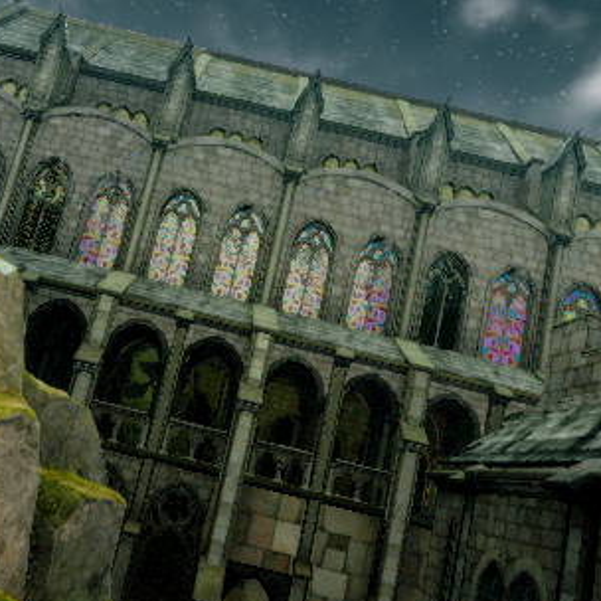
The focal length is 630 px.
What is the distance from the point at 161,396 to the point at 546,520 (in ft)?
49.1

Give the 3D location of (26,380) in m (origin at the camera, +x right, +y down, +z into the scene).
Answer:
(-3.23, 0.94, 6.96)

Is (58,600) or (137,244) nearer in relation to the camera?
(58,600)

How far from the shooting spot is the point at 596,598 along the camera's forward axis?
889cm

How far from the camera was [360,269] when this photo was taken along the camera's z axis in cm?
4273

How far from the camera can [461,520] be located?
1310 cm

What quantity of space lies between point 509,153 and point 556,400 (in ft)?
85.2

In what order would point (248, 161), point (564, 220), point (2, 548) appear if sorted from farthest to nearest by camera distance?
point (564, 220) > point (248, 161) > point (2, 548)

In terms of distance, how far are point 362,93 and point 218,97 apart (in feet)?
34.7

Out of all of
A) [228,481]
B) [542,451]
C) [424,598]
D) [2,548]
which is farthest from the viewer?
[228,481]

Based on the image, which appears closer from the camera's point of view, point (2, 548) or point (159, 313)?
point (2, 548)

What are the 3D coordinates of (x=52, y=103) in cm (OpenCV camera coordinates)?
(-1146, -899, 2814)

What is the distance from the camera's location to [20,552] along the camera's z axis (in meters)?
5.35

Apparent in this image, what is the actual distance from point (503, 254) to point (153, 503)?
18.7 m

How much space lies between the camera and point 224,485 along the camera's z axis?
2164 cm

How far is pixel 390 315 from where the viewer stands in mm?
28361

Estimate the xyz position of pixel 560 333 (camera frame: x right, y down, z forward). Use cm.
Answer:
(541, 77, 1475)

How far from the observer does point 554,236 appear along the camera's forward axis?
3014 cm

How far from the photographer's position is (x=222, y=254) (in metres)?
42.6

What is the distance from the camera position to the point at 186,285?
88.5 feet

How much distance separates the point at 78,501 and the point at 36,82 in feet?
86.7

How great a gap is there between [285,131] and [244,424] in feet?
56.3
